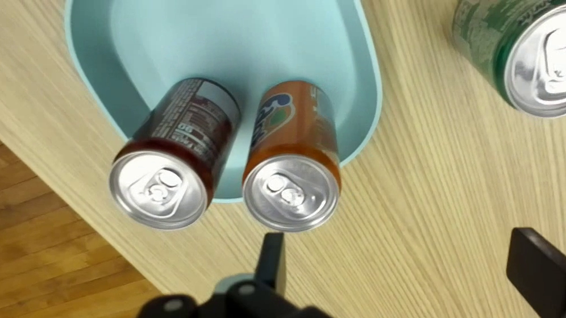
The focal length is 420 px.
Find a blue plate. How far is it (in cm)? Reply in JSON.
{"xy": [208, 45], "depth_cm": 28.4}
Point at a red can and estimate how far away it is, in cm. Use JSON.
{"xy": [184, 138], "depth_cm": 22.7}
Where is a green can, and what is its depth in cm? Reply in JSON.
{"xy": [537, 56], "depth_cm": 19.2}
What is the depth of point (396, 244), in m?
0.388
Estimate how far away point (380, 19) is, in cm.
27.6
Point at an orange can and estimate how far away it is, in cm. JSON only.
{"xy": [295, 148], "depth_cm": 21.9}
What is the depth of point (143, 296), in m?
1.494
